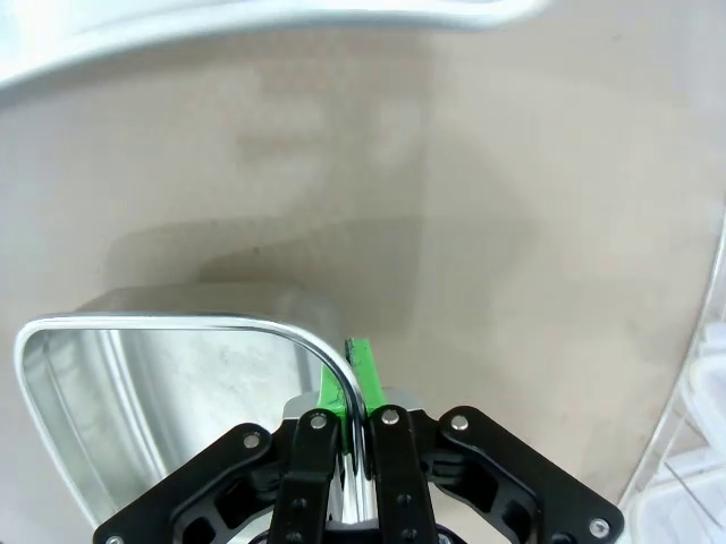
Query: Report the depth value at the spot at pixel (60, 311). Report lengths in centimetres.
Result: 18.9 cm
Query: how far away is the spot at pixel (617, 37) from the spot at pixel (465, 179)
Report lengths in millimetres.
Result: 107 mm
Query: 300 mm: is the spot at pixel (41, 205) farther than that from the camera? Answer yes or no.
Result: no
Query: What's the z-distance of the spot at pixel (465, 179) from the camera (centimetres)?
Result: 16.7 cm
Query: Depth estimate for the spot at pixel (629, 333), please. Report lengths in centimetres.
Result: 19.1 cm
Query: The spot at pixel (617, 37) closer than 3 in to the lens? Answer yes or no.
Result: no
